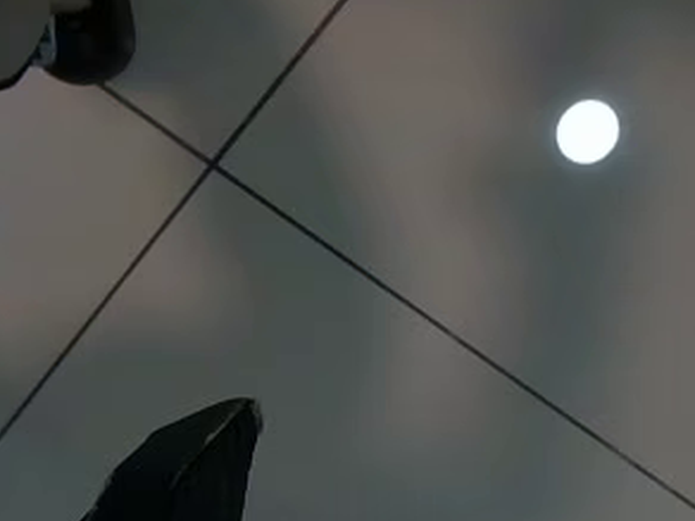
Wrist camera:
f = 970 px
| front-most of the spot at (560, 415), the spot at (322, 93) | The spot at (322, 93). |
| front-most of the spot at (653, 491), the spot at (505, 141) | The spot at (505, 141). |
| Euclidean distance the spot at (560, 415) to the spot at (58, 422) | 349 mm. |
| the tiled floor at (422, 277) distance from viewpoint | 640 mm. |
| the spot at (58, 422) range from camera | 675 mm. |
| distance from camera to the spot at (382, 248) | 632 mm. |
